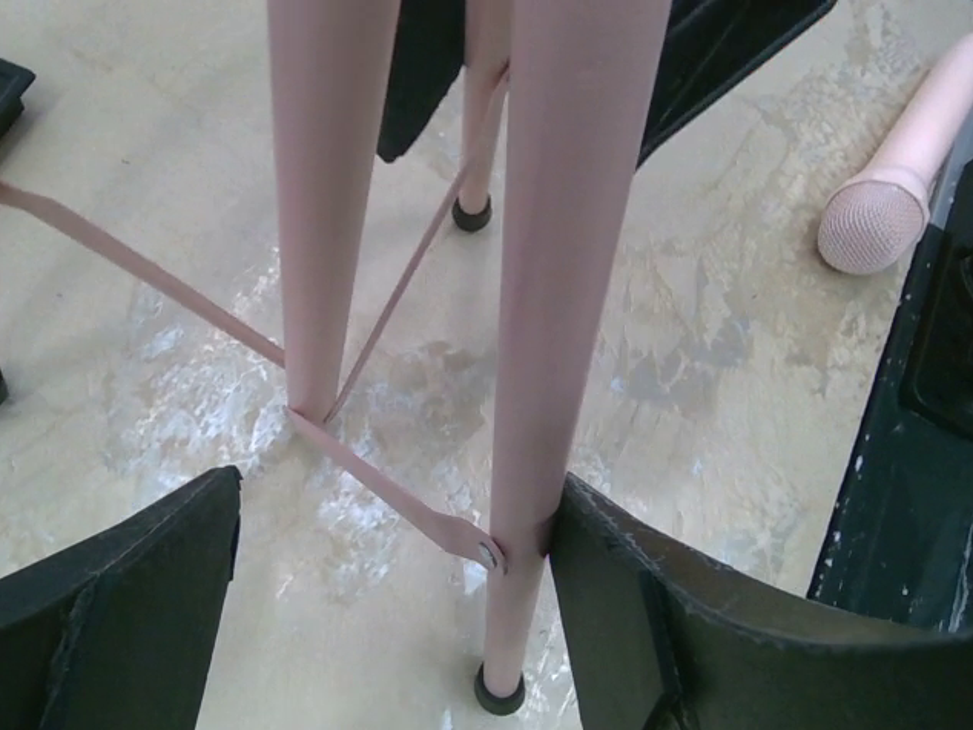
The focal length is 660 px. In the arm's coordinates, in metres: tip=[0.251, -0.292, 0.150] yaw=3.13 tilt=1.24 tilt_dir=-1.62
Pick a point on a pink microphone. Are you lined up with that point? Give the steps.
Pink microphone: pixel (907, 161)
Where the gripper would land, going straight down: (358, 560)
Error right in the picture ≈ 0.291 m
Error up in the picture ≈ 0.213 m
Picture right, in the arm's axes = (cos(yaw), sin(yaw)) = (cos(3.13), sin(3.13)) = (-1.000, 0.012)
Picture up, in the arm's axes = (-sin(yaw), cos(yaw)) = (-0.012, -1.000)
Move = error right × picture right + error up × picture up = 0.291 × (-1.000, 0.012) + 0.213 × (-0.012, -1.000) = (-0.294, -0.210) m
New position = tip + move = (0.251, -0.292) + (-0.294, -0.210) = (-0.043, -0.502) m
Length of the move = √((-0.294)² + (-0.210)²) = 0.361 m
Lined up (within 0.02 m)? 0.361 ≥ 0.02, so no
